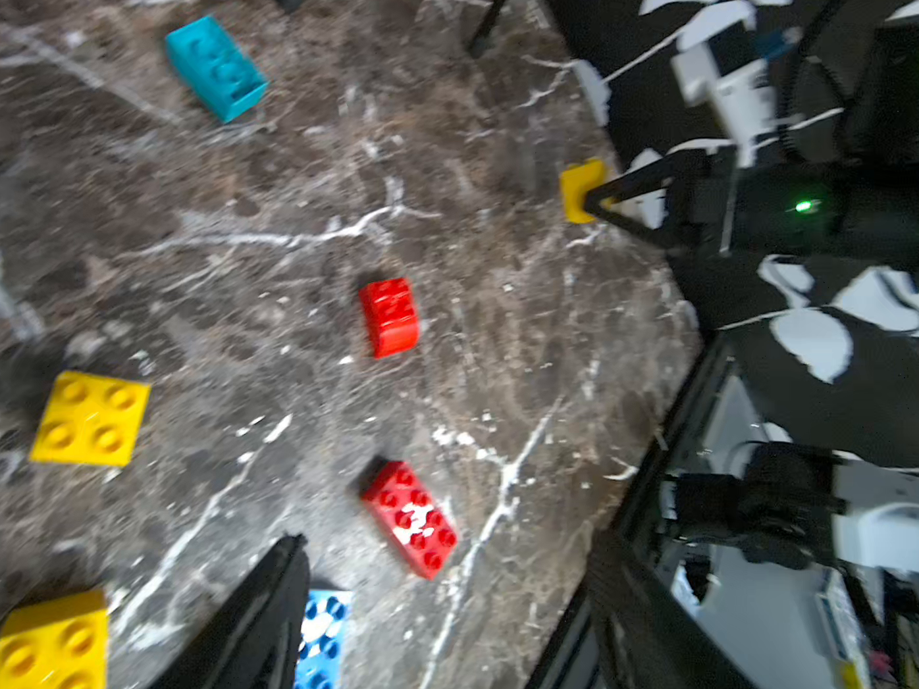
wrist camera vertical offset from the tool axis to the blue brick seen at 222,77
8.0 centimeters up.

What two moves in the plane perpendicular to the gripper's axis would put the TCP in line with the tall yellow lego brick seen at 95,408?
14.2 centimeters left and 3.1 centimeters down.

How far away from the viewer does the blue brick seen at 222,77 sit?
26.9 centimeters.

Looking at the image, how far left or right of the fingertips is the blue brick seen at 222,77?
13.3 centimeters left.

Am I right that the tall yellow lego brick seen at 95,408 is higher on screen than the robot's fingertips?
Yes.

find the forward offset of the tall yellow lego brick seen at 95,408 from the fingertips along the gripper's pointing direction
8.1 centimeters.

